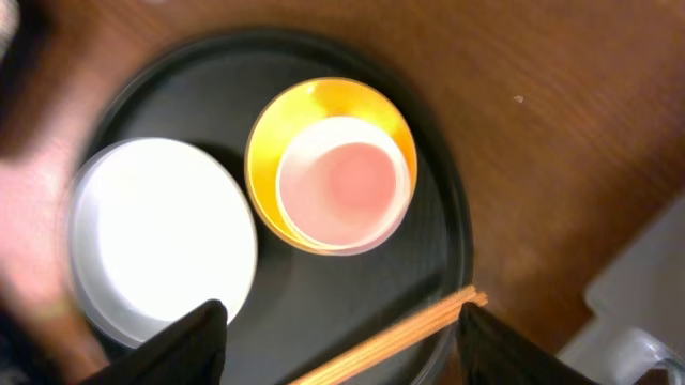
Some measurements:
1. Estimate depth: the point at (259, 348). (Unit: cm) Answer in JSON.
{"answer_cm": 31.0}
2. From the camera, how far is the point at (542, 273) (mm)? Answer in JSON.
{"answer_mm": 265}
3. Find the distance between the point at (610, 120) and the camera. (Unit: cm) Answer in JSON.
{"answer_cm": 25.4}
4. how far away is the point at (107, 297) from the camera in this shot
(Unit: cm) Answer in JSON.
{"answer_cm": 32.8}
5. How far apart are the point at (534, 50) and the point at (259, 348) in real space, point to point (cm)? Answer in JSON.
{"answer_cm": 33.5}
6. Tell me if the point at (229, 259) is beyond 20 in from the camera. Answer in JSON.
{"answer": false}
